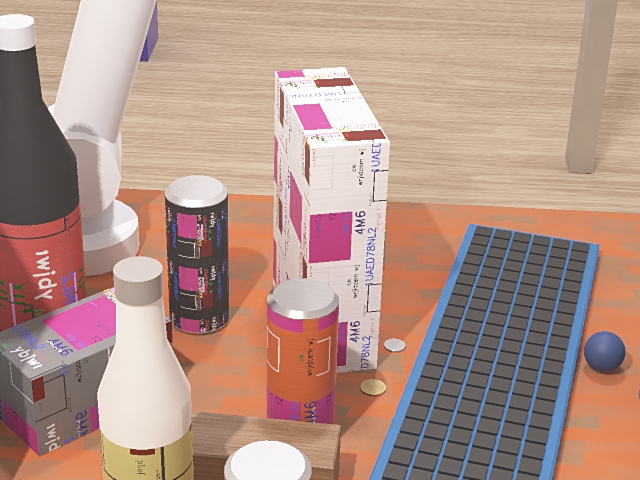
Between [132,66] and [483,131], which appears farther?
[483,131]

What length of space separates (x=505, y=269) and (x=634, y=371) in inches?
6.58

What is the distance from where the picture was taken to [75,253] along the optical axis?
3.410 feet

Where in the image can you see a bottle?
(144, 385)

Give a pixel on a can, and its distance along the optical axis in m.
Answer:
(302, 351), 0.948 m

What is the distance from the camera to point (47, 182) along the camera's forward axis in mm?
989

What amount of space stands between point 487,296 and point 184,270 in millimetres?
277

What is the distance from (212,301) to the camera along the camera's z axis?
112.5 cm

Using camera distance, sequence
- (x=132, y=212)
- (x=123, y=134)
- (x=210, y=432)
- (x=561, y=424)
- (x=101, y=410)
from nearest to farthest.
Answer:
(x=101, y=410) < (x=210, y=432) < (x=561, y=424) < (x=132, y=212) < (x=123, y=134)

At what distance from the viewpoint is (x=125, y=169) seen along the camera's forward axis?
3.296 m

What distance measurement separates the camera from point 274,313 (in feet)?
3.095

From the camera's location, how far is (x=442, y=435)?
3.291 feet

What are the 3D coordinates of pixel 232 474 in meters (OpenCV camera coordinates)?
(-0.052, 0.141, 0.781)

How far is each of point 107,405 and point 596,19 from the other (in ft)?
8.278

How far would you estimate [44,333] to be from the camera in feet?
3.315

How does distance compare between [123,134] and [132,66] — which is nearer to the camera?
[132,66]

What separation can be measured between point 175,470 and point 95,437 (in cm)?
18.9

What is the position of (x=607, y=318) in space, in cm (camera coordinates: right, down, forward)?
(26.1, 7.1, 118.3)

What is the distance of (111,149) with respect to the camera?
1.177 meters
